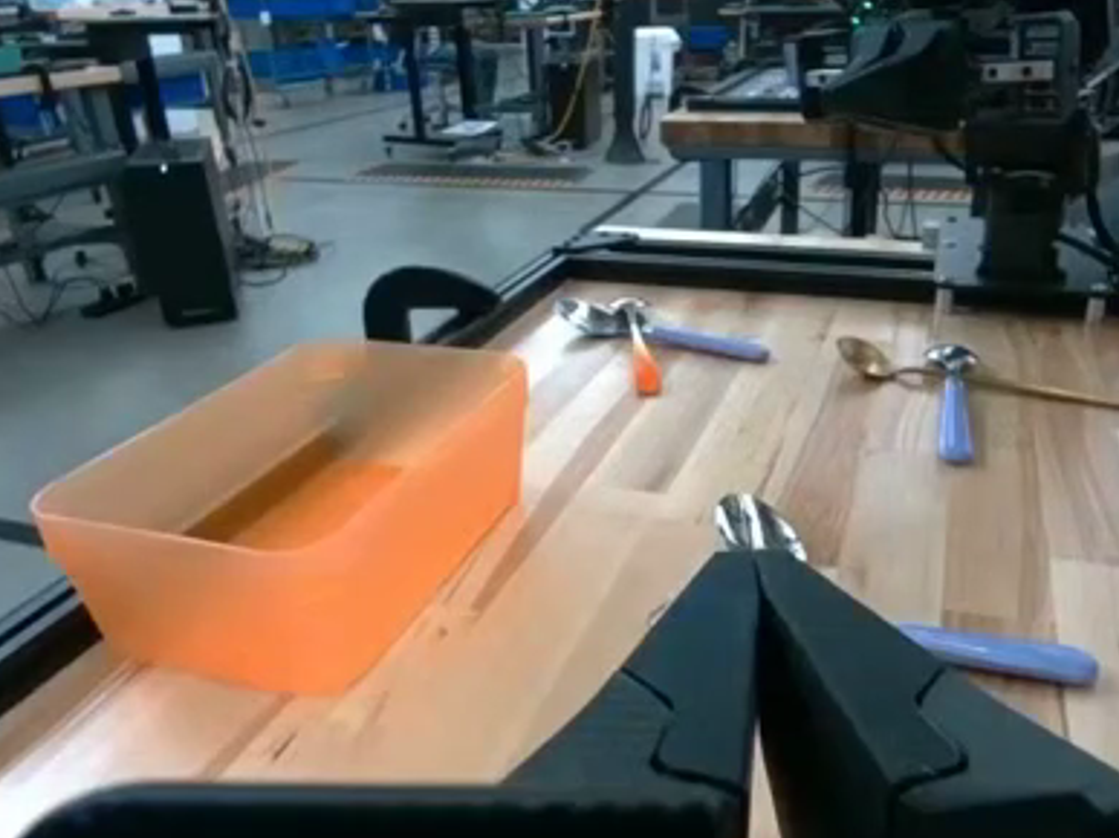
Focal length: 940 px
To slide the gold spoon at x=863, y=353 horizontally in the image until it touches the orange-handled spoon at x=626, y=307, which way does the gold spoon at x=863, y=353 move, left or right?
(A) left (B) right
A

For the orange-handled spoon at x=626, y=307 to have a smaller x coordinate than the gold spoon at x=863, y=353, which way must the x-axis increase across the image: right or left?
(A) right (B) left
A

